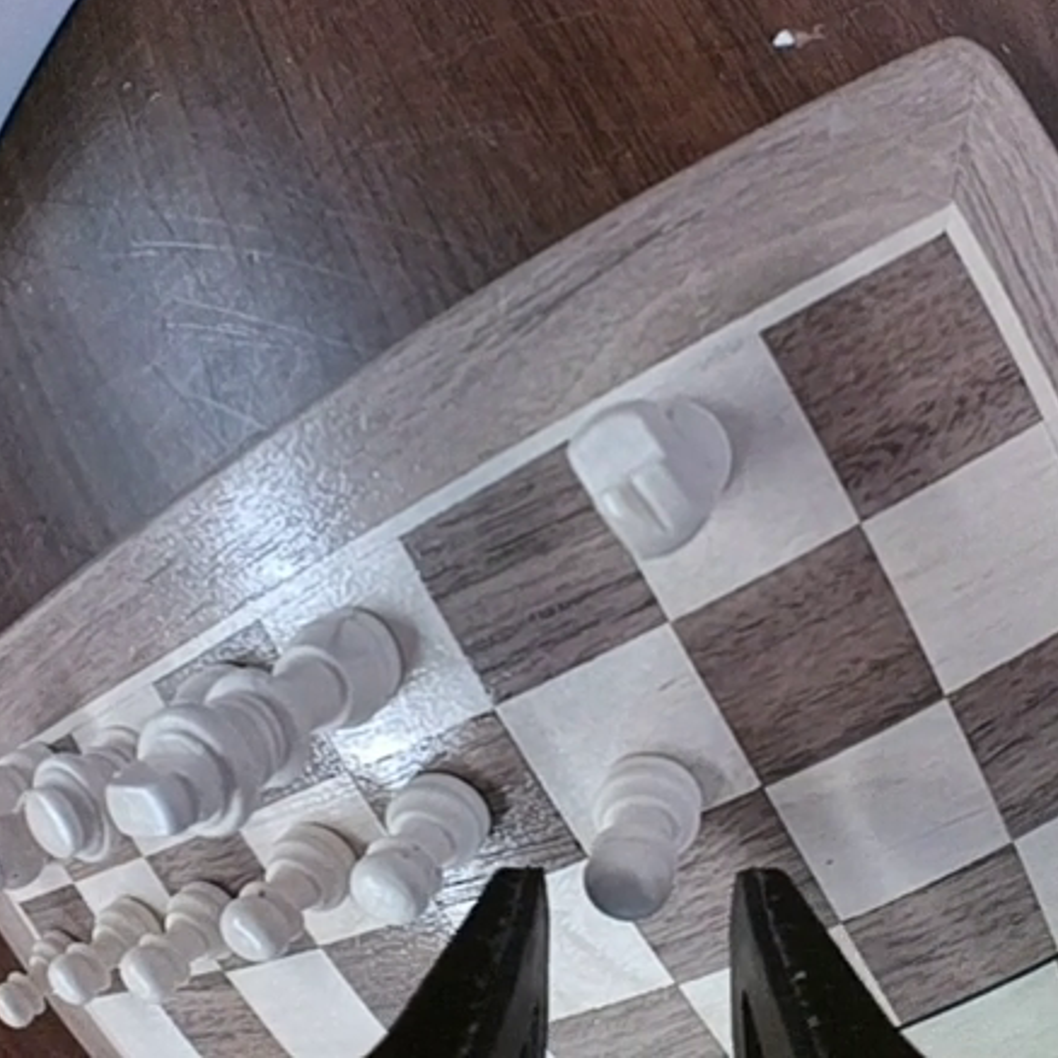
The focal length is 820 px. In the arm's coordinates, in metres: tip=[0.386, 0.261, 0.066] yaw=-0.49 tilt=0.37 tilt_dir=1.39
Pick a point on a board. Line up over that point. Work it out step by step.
Board: pixel (955, 660)
Spot straight below the gripper: (640, 905)
Error right in the picture ≈ 0.045 m
Error up in the picture ≈ 0.025 m
Picture right, in the arm's axes = (cos(yaw), sin(yaw)) = (cos(-0.49), sin(-0.49)) = (0.882, -0.471)
Picture up, in the arm's axes = (-sin(yaw), cos(yaw)) = (0.471, 0.882)
Move = error right × picture right + error up × picture up = 0.045 × (0.882, -0.471) + 0.025 × (0.471, 0.882) = (0.051, 0.001) m
Target = tip + move = (0.386, 0.261) + (0.051, 0.001) = (0.437, 0.262) m
Distance to move = √(0.051² + 0.001²) = 0.051 m
Lined up to begin with (within 0.02 m)? 0.051 ≥ 0.02, so no
